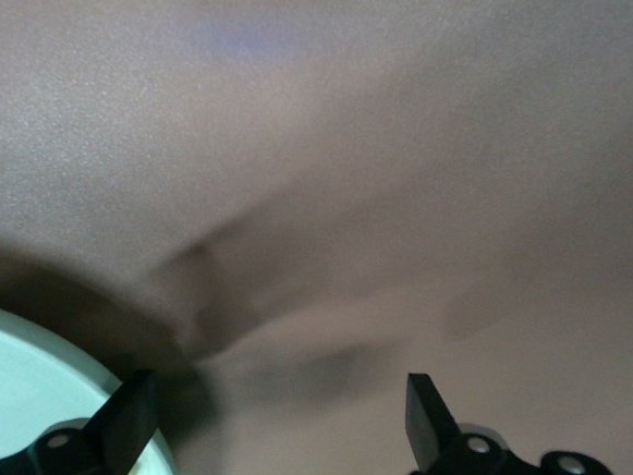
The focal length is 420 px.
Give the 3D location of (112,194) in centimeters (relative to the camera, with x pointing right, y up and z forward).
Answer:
(-6.9, 1.5, 14.1)

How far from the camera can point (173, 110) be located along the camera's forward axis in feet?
0.43

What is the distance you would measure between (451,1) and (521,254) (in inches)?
3.68

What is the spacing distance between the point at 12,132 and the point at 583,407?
0.26m

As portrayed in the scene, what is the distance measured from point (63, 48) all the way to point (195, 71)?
0.126ft

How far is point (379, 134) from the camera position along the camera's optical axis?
140mm

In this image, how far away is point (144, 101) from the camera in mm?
130

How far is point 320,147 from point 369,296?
0.06 meters

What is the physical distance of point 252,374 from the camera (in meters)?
0.18

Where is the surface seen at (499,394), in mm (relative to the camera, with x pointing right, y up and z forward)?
(83, -71, 192)

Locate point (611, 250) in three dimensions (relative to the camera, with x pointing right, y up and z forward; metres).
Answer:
(0.115, -0.005, 0.165)

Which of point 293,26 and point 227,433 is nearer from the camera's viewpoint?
point 293,26

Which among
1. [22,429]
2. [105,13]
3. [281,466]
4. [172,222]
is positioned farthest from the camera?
[281,466]

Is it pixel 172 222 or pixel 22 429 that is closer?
pixel 172 222

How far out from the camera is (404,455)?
204 millimetres

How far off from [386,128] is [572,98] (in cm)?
6.2

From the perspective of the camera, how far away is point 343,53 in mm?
128

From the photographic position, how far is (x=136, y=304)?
15.9 centimetres

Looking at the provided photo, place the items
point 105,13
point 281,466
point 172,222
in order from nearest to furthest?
point 105,13 → point 172,222 → point 281,466

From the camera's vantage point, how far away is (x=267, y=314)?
16.5 cm

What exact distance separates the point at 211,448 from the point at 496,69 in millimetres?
192

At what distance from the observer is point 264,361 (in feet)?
0.57

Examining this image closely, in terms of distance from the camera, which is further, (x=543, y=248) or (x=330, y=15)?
(x=543, y=248)
